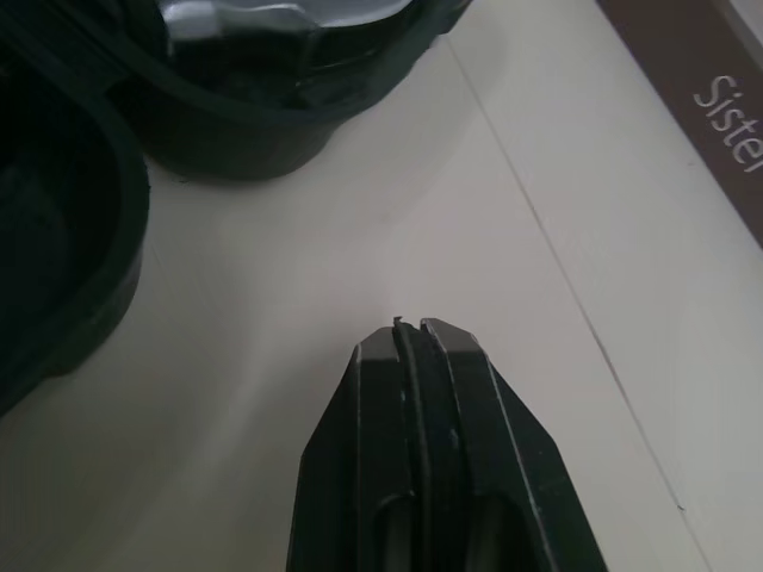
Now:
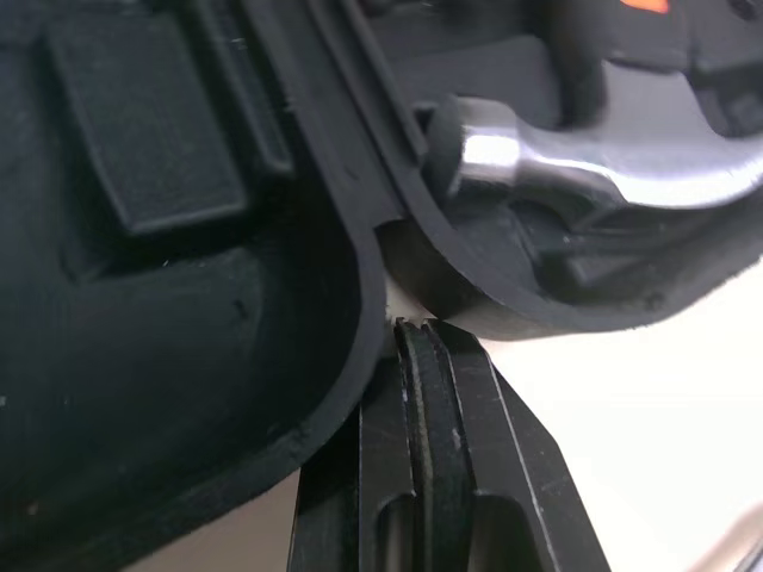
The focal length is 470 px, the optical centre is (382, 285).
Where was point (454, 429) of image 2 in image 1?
on the gripper
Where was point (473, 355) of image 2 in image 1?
on the gripper
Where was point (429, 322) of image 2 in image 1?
on the gripper
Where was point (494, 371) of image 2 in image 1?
on the gripper
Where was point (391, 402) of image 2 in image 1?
on the gripper
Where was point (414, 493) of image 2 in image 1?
on the gripper
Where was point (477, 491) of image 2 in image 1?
on the gripper
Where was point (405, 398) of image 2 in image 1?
on the gripper
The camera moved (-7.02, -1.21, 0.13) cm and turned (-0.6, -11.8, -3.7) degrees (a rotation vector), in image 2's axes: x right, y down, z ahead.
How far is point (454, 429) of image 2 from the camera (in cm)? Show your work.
Match in image 1: it moves with the camera, so can't triangulate
Depth by eye ~ 6.3 cm
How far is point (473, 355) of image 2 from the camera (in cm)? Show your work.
Match in image 1: it moves with the camera, so can't triangulate
Depth by eye ~ 7.6 cm
